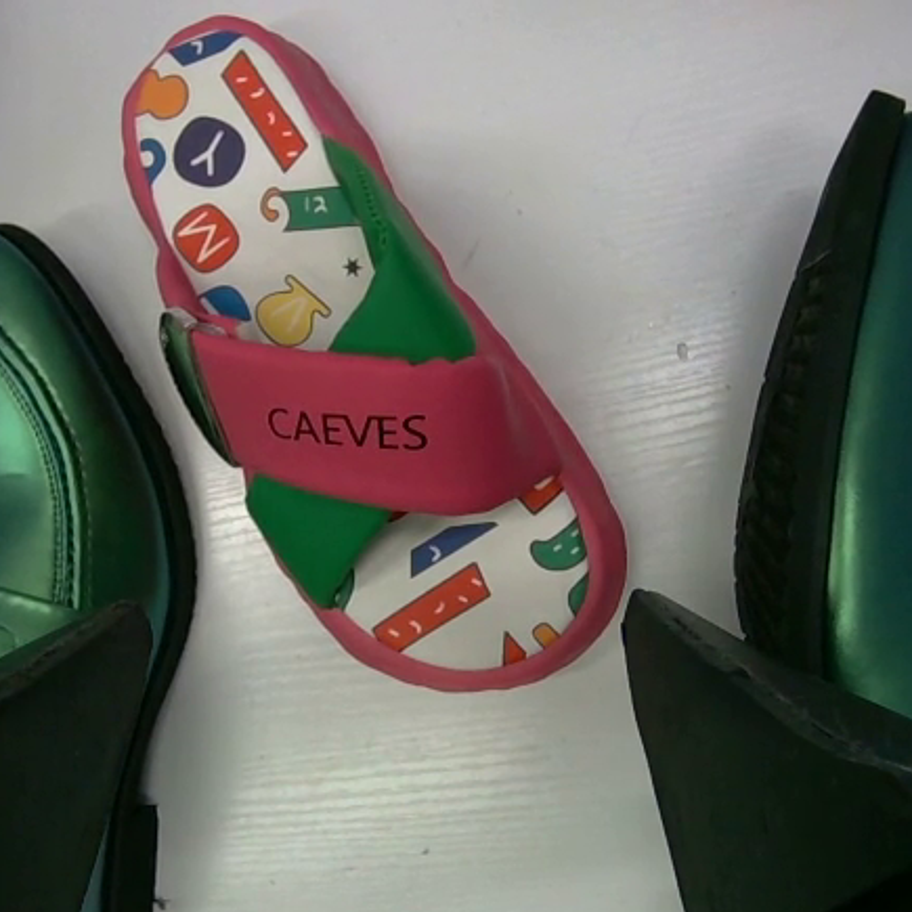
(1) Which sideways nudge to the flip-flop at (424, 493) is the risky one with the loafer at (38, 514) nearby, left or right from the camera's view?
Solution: left
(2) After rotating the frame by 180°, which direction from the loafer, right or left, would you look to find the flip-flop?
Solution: left
